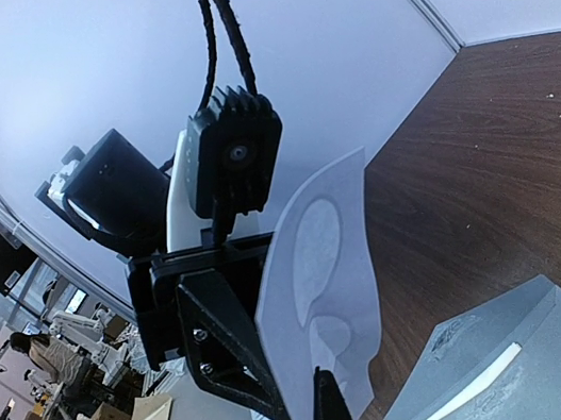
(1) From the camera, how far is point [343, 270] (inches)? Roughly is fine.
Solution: 4
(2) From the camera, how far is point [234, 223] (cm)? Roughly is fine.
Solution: 19
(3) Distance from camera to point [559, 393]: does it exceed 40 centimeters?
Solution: no
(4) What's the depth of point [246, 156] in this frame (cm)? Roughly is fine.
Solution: 14
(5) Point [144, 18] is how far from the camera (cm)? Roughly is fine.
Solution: 64
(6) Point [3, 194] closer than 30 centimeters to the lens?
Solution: no
